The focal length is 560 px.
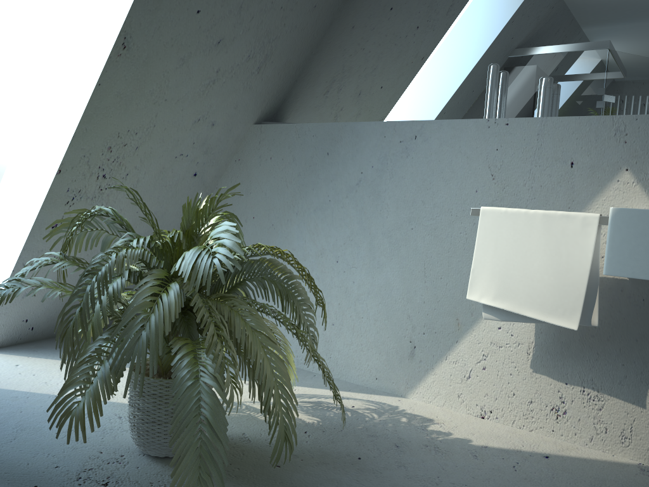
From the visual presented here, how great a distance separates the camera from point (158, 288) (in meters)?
1.55

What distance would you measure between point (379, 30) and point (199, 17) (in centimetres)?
86

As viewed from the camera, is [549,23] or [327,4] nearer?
[549,23]

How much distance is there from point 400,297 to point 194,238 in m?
1.09

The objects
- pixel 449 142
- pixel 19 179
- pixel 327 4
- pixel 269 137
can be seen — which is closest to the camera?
pixel 449 142

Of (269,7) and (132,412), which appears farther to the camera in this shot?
(269,7)

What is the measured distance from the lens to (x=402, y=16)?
259 centimetres

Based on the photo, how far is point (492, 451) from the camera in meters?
2.02

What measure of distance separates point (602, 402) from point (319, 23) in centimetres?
208

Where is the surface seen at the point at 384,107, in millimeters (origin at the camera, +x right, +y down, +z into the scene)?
(284, -644, 2661)

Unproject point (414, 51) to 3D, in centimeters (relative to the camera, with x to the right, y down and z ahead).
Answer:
(41, -88, 257)

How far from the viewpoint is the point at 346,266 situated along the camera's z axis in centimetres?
267

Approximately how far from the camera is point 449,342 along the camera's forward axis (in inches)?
94.2

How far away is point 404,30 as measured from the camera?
8.50 feet

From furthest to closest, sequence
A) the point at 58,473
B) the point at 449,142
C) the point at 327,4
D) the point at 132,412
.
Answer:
the point at 327,4
the point at 449,142
the point at 132,412
the point at 58,473

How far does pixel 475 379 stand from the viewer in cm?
233

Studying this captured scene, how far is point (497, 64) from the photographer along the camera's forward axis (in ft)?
7.48

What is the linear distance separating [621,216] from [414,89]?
1204 mm

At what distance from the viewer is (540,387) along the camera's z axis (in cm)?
219

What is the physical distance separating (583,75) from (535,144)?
1.07 ft

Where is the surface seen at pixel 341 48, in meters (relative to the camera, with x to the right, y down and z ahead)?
(0.08, -0.96, 2.78)

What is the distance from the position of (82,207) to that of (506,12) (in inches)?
80.4

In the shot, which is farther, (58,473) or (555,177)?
(555,177)
